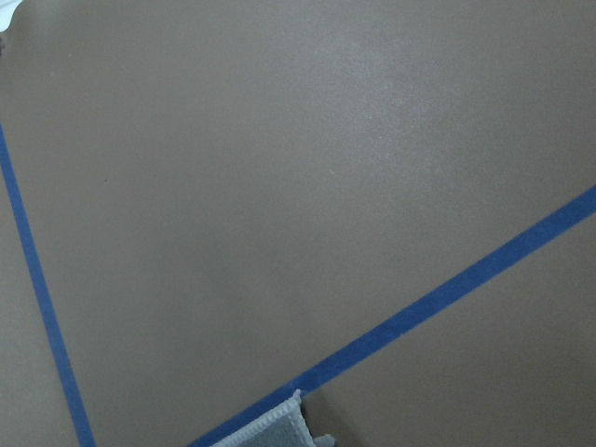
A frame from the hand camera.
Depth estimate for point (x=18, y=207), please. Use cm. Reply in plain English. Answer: From where the picture was taken, point (x=18, y=207) is about 31.1 cm away.
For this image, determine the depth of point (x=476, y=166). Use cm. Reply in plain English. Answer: Point (x=476, y=166) is at a depth of 22.4 cm.
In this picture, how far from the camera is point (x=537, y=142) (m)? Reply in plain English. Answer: Point (x=537, y=142) has a depth from the camera of 0.219 m.
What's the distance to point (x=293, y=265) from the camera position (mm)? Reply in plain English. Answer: The range from the camera to point (x=293, y=265) is 238 mm.
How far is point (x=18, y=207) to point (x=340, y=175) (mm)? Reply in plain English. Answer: Going straight from point (x=18, y=207) to point (x=340, y=175) covers 237 mm.
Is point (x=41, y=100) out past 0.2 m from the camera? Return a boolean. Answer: True
